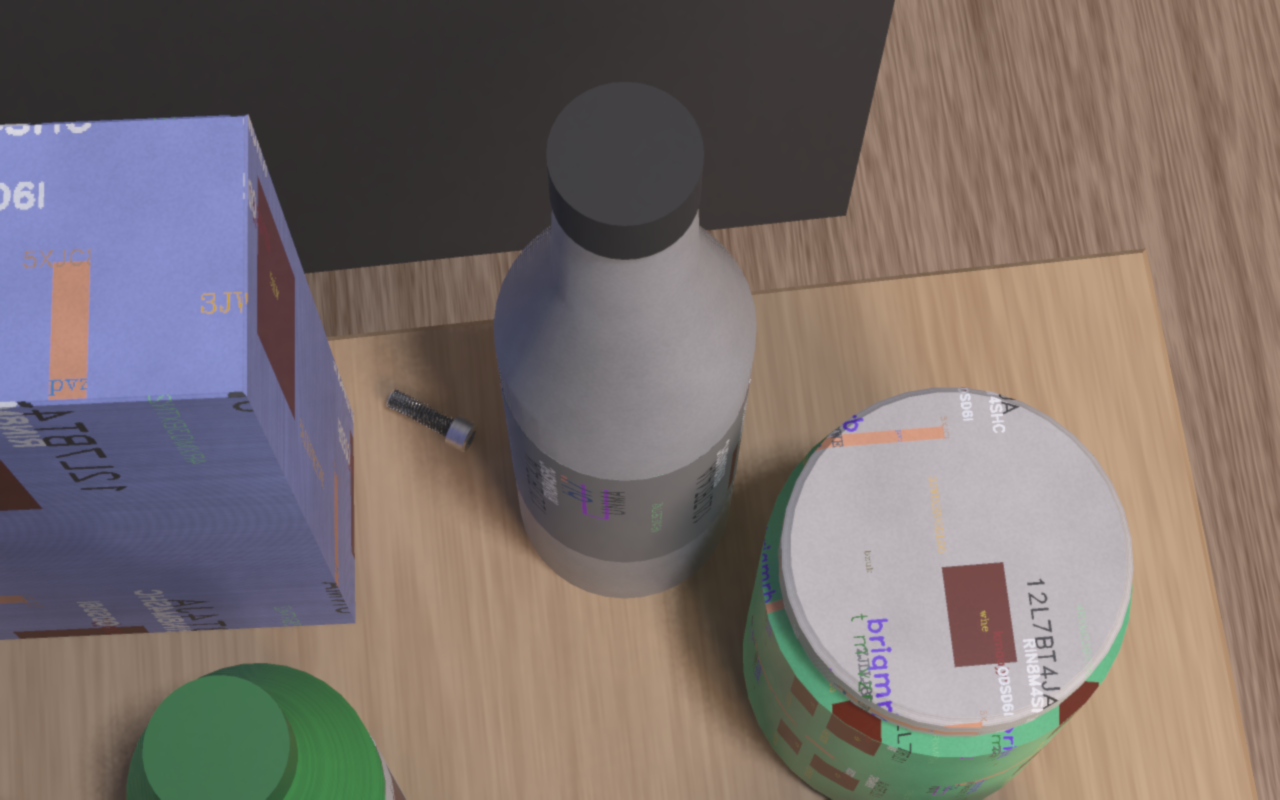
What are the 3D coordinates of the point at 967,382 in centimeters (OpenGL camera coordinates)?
(9.5, 0.5, -67.1)

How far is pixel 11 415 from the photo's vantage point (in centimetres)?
46.5

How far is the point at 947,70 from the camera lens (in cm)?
141.1

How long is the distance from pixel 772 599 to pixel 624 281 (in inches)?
4.50

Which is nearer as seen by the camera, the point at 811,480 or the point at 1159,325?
the point at 811,480

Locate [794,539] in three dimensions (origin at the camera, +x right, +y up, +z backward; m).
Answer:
(0.035, -0.032, -0.532)

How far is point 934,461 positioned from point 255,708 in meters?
0.167

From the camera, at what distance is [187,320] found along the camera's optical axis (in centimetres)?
46.5

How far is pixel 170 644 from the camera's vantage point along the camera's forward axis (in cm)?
64.5

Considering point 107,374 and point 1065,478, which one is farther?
point 1065,478

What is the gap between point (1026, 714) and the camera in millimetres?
521

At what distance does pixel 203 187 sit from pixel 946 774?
0.746ft

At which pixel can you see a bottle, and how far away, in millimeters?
[625, 352], 492 millimeters

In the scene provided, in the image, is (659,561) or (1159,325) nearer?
(659,561)

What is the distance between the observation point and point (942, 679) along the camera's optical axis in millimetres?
522

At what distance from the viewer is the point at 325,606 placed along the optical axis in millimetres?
626

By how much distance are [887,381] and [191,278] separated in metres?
0.261

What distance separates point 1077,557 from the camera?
53.1 cm
